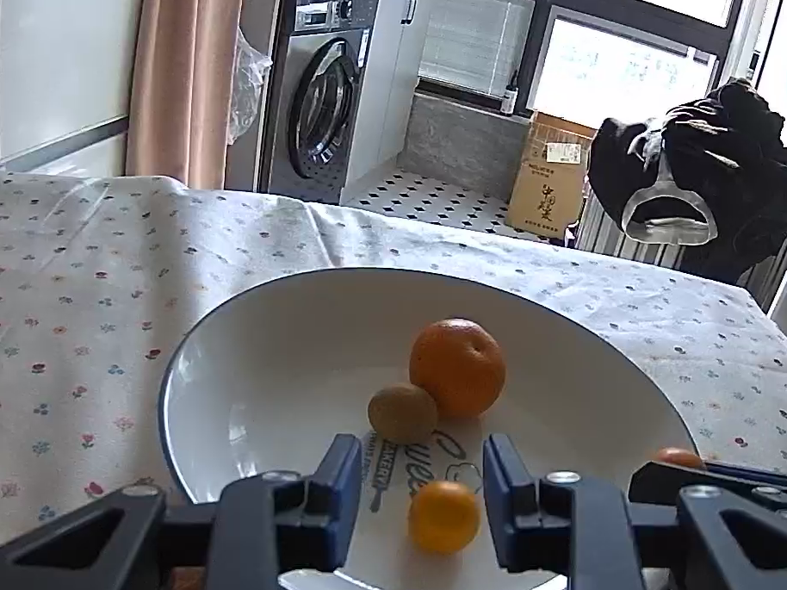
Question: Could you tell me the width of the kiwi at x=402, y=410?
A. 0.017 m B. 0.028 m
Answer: B

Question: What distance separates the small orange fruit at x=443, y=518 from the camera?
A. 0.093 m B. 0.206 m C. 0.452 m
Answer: B

